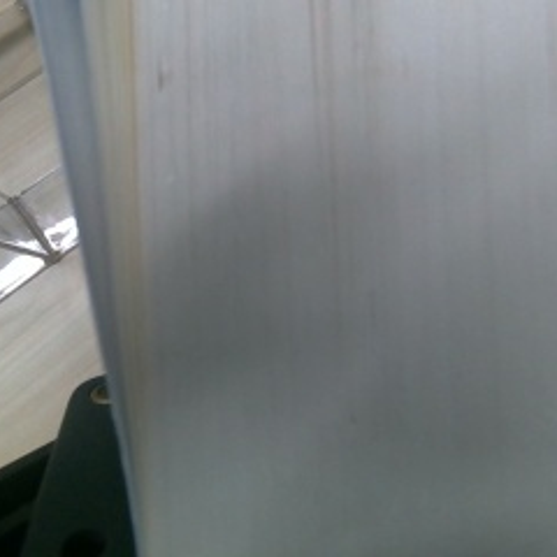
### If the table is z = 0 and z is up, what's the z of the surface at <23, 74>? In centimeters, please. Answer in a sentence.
It's 0.0 cm up.

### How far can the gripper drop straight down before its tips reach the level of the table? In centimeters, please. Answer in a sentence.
The tips are 20.4 cm up.

